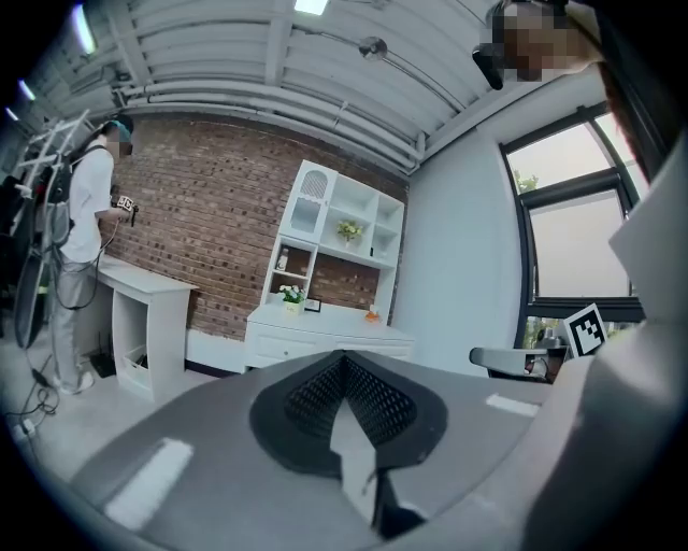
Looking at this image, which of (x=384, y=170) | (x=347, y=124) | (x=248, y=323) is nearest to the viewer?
(x=248, y=323)

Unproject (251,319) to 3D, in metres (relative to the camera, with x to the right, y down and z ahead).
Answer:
(-0.426, 0.213, 0.662)

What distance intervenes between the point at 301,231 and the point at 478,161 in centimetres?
170.5

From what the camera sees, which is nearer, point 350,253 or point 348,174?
point 350,253

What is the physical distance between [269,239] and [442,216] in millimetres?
1644

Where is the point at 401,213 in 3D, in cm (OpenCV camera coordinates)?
(54.9, -56.7, 147.0)

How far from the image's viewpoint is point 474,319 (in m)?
0.96

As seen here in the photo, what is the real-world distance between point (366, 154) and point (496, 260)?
175.3 centimetres

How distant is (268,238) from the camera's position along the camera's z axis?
4.306ft

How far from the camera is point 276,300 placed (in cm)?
118.8

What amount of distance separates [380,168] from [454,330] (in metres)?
1.94

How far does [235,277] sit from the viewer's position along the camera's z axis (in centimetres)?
119.9

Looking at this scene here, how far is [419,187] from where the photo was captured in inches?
70.14

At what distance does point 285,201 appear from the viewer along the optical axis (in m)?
1.38

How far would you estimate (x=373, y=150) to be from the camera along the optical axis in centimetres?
158.0

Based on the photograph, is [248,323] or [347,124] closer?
[248,323]

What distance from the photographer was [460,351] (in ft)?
3.23

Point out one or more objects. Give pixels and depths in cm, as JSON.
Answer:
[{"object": "desk", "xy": [324, 329], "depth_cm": 83.4}]
